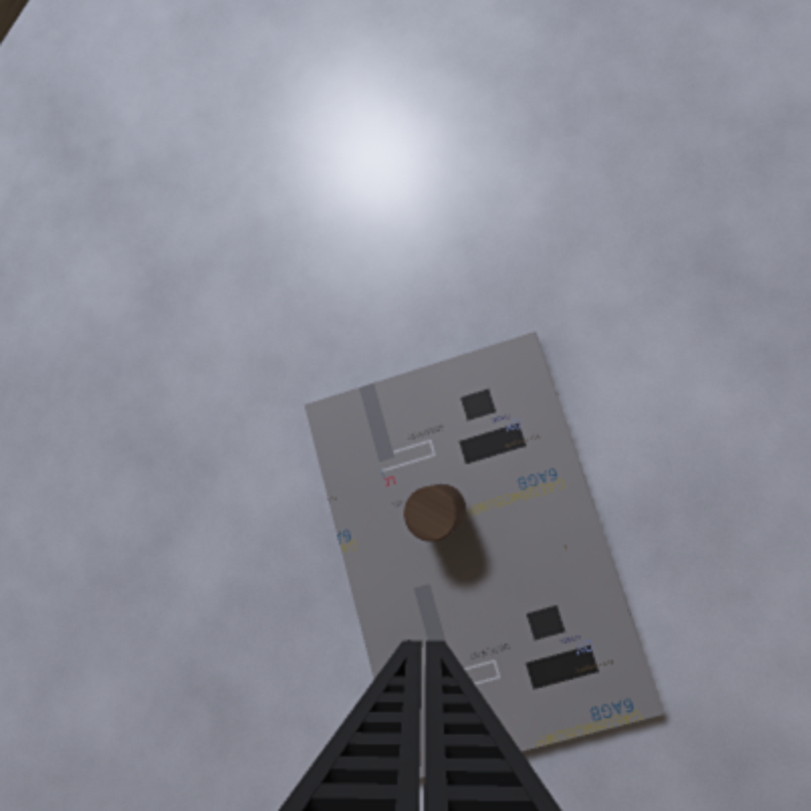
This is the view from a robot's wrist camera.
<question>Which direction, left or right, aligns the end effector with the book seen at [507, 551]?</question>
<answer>right</answer>
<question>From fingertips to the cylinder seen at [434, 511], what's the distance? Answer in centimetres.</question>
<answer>14.6 centimetres</answer>
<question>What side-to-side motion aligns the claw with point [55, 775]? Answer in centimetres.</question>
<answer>18.1 centimetres to the left</answer>
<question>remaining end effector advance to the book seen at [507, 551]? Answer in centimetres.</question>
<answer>17.6 centimetres</answer>
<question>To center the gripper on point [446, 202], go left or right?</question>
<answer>right</answer>
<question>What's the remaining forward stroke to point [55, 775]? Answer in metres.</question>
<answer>0.199 metres</answer>
